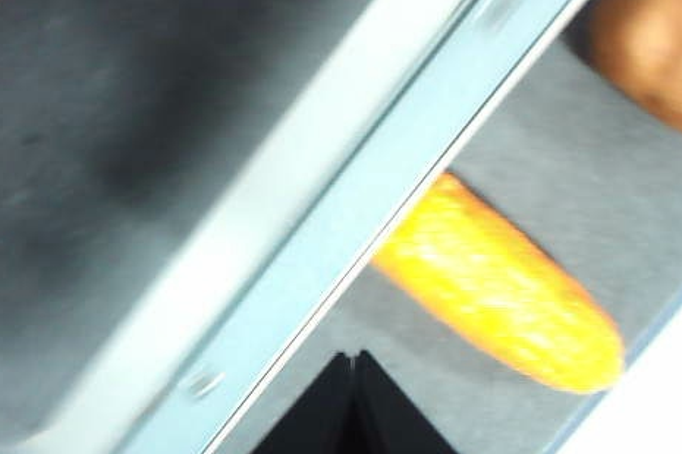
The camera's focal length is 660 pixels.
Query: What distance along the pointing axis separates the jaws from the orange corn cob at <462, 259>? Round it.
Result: Around 4 inches
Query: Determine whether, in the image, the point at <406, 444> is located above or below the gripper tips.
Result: Below
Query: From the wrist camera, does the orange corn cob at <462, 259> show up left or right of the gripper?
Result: Right
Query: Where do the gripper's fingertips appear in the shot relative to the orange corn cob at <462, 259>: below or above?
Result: Below
